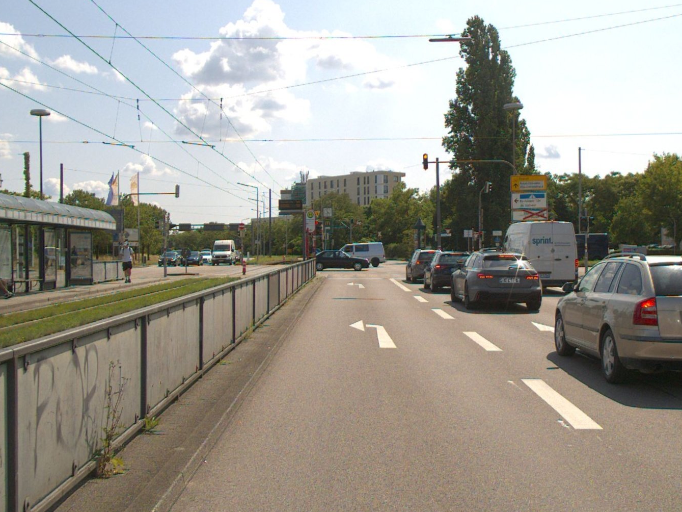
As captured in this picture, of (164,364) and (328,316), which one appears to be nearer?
(164,364)

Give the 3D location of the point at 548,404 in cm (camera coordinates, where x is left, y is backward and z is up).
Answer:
(-210, -826, -142)

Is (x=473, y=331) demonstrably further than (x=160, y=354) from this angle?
Yes

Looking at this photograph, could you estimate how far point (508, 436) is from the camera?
678 cm

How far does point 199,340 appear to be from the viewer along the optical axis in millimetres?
8943

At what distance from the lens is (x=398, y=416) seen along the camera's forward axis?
7568 mm

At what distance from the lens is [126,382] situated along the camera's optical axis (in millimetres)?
5911

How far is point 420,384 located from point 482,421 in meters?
2.02

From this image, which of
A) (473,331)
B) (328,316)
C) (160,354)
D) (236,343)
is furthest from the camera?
(328,316)

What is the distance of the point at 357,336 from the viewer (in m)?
14.3

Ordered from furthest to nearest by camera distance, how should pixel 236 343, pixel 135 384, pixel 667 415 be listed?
pixel 236 343, pixel 667 415, pixel 135 384

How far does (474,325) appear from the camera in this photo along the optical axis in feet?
53.3

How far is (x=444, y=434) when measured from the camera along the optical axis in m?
6.89

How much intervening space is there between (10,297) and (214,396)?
19612 mm

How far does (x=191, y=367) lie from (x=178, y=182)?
73.8 meters

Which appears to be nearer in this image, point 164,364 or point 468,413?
point 164,364

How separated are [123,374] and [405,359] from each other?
6.24 metres

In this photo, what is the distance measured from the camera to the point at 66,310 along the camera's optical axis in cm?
2175

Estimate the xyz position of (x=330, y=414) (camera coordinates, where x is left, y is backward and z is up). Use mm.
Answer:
(98, -7647, -1393)

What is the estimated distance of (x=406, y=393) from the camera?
28.9 feet

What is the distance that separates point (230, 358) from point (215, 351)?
0.81 metres

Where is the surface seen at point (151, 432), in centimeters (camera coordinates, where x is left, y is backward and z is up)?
(146, -643, -129)

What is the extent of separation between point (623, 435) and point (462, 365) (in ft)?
13.5
